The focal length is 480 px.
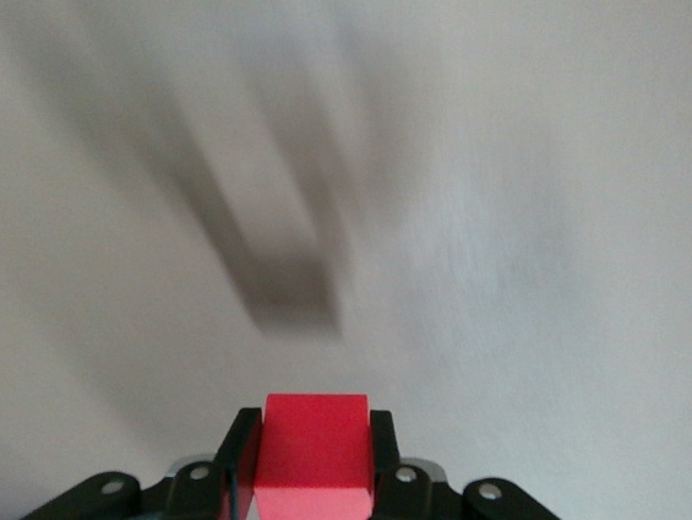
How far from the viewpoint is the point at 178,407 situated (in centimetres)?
23.8

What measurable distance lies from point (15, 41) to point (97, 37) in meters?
0.030

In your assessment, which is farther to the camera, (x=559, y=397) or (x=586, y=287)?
(x=559, y=397)

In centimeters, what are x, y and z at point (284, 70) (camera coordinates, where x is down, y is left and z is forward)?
(-6.4, 2.1, 16.2)

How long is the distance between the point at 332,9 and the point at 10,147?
133 millimetres

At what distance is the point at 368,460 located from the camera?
0.141m

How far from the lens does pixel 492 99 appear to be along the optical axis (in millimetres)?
161

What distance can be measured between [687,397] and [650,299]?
0.061 metres

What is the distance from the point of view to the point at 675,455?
0.755 feet

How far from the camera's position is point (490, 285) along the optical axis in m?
0.193

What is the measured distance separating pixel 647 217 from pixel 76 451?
0.991 feet

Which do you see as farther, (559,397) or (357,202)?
(559,397)

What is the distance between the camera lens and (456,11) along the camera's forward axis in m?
0.150

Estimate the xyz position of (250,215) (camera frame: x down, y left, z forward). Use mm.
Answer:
(-17, 37, 187)

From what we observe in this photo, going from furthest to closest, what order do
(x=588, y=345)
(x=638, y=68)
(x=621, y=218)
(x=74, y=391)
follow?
(x=74, y=391) → (x=588, y=345) → (x=621, y=218) → (x=638, y=68)

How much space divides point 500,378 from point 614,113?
0.388 feet

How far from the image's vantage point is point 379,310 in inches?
7.98

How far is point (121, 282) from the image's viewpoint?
8.09 inches

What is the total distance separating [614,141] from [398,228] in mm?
80

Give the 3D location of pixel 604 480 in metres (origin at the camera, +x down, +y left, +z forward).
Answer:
(0.115, -0.135, 0.241)

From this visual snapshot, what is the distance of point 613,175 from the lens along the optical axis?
17.0 centimetres

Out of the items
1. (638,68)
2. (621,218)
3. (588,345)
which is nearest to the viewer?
(638,68)

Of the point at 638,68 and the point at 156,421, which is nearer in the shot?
the point at 638,68
